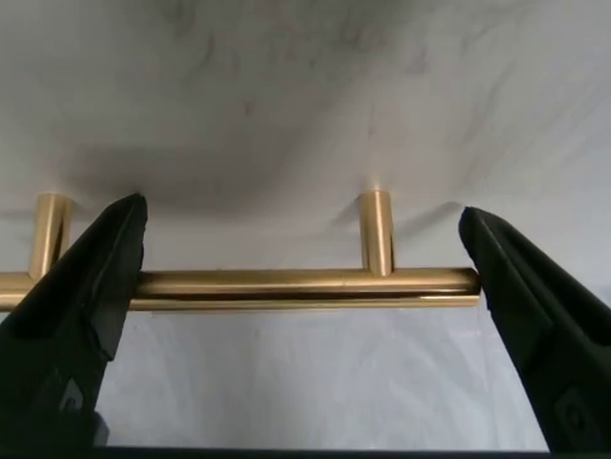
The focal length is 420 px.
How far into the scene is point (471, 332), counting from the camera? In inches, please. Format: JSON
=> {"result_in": 22.2}
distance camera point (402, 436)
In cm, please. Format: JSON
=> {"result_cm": 52.6}
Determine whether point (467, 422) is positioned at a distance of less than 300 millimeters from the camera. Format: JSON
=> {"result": false}
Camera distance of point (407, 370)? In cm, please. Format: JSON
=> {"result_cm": 54.2}
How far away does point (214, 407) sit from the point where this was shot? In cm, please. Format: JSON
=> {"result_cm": 50.0}
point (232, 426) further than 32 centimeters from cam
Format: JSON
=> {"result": true}
